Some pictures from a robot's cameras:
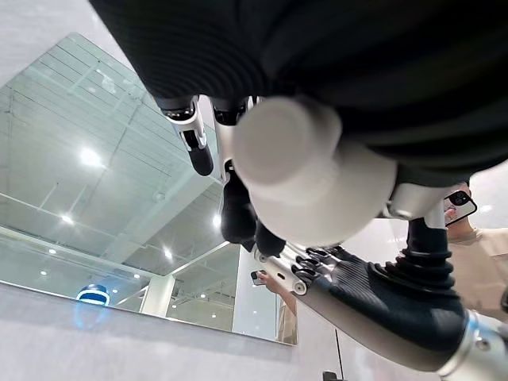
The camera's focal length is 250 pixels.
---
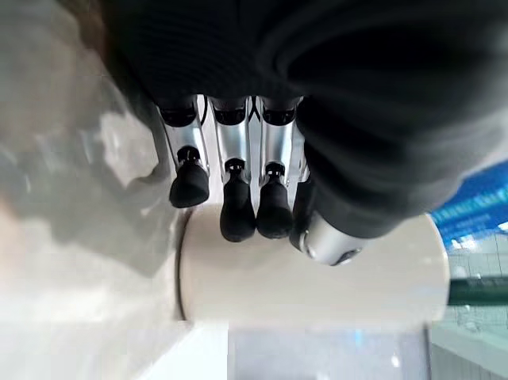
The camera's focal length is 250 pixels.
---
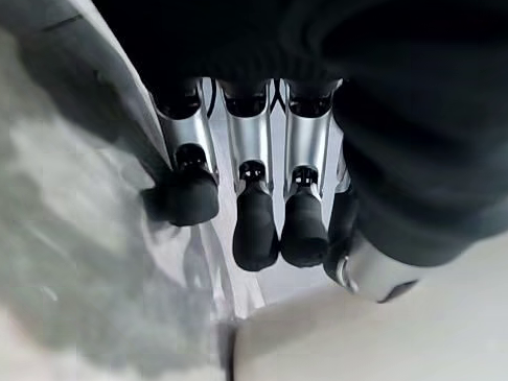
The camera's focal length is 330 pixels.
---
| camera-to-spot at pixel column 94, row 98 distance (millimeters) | 113 |
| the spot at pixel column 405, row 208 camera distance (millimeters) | 73 |
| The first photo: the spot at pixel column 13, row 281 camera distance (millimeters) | 374 |
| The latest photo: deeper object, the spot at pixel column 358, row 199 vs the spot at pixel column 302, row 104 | spot at pixel column 302, row 104 |
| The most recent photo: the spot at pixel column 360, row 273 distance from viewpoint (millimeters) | 109 |
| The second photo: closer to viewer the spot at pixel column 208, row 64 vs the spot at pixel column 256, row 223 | spot at pixel column 208, row 64 |
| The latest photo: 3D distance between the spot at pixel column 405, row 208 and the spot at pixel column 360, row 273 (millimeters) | 44 |
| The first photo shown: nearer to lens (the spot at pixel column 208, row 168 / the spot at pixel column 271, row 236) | spot at pixel column 271, row 236 |
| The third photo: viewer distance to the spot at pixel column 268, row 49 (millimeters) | 74 |
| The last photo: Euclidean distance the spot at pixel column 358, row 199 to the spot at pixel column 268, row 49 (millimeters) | 42 |
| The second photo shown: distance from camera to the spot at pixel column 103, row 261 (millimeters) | 96 |
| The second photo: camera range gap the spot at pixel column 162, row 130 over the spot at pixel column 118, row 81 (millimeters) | 41 |
